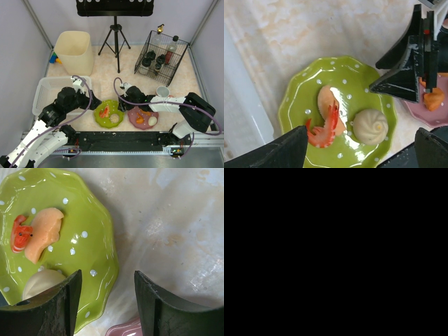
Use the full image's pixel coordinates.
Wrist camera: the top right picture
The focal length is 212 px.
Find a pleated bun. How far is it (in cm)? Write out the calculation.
Location: (371, 127)
Opposite edges: (365, 109), (374, 144)
Size in pixels = sqrt((374 - 365)**2 + (144 - 109)**2) = 36 px
Physical size ~ 5.8 cm
Distance = focal length * physical size / size in pixels = 212 * 5.8 / 36 = 34.2 cm
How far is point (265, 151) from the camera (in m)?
0.097
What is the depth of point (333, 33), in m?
0.353
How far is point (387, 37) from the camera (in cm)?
40.3
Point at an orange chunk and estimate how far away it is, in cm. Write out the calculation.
Location: (433, 98)
Opposite edges: (424, 104), (444, 94)
Size in pixels = sqrt((444 - 424)**2 + (104 - 94)**2) = 22 px
Physical size ~ 4.3 cm
Distance = focal length * physical size / size in pixels = 212 * 4.3 / 22 = 41.4 cm
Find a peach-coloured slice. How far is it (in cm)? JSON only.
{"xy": [325, 98], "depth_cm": 31.5}
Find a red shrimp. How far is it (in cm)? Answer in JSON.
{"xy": [323, 130], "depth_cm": 30.7}
